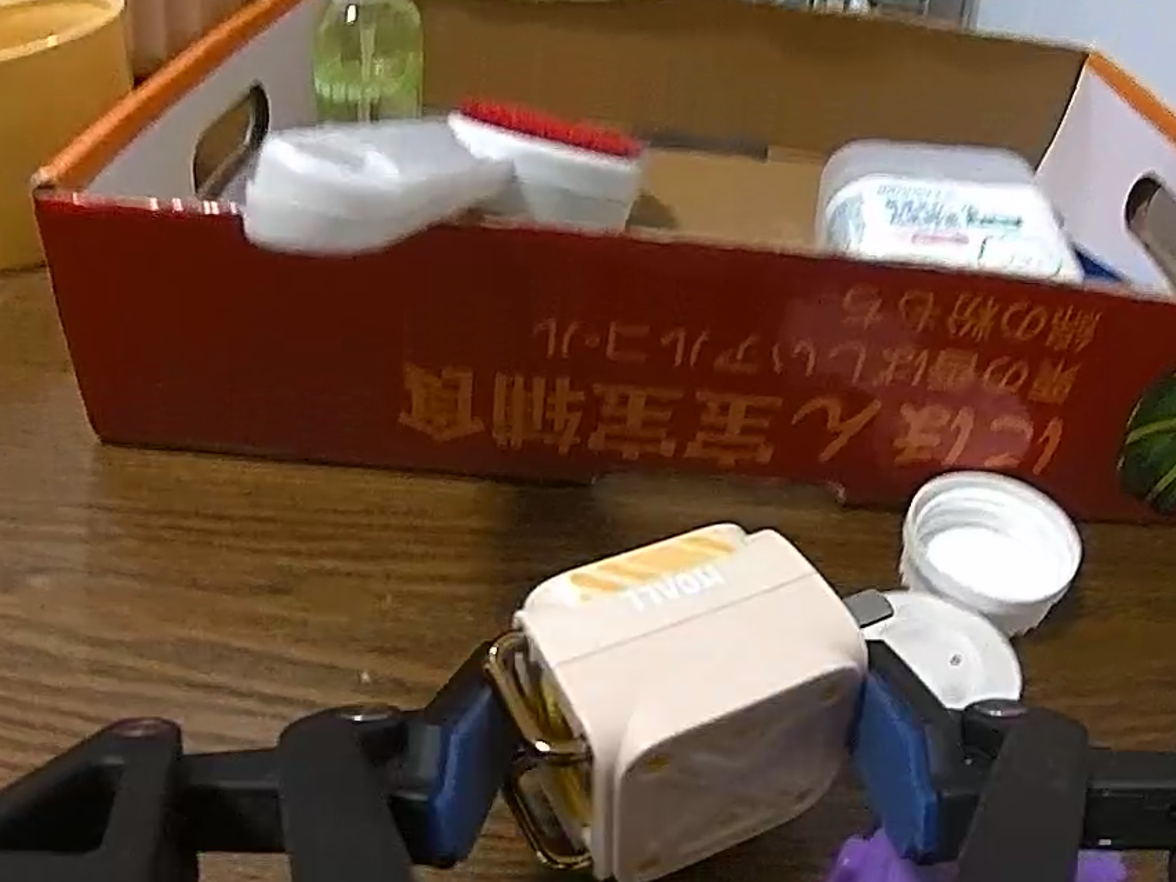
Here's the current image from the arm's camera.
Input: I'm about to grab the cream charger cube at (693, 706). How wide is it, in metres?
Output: about 0.044 m
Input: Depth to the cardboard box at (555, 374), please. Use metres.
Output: about 0.219 m
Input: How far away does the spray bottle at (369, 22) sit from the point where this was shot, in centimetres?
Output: about 25.9 cm
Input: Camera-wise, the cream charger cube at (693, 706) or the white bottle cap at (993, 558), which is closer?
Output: the cream charger cube
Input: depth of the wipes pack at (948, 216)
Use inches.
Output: about 9.8 in
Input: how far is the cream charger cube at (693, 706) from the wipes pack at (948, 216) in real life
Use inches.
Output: about 6.6 in
